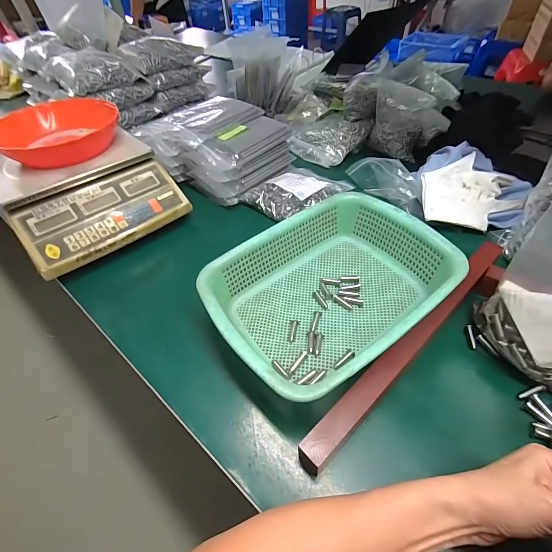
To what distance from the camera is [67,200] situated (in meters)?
0.511

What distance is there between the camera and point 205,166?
1.951ft

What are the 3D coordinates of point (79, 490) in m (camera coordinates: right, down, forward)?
(-0.906, 0.986, 1.451)

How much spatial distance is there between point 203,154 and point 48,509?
1.698m

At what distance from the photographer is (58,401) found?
163.5cm

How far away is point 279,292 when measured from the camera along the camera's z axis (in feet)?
1.526

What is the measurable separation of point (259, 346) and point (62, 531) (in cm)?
167.4

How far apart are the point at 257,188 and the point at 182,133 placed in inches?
6.61

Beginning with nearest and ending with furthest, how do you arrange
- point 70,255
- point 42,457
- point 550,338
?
point 550,338, point 70,255, point 42,457

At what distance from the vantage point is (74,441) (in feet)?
4.995

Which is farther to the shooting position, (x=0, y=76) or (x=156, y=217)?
(x=0, y=76)

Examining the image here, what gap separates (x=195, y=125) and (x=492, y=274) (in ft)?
1.802

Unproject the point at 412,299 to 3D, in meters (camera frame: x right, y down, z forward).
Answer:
(0.190, 0.032, 0.438)

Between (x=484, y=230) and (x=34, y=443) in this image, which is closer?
(x=484, y=230)

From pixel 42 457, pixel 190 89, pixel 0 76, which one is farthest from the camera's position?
pixel 42 457

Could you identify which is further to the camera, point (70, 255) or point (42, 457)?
point (42, 457)

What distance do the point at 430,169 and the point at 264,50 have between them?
57.5 centimetres

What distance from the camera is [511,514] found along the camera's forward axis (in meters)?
0.216

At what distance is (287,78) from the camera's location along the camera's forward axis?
2.644 ft

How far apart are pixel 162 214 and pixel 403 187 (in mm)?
432

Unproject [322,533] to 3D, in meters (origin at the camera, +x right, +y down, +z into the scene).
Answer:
(0.035, 0.193, 0.236)

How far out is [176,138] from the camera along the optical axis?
591 mm

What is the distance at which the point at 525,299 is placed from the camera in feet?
1.123
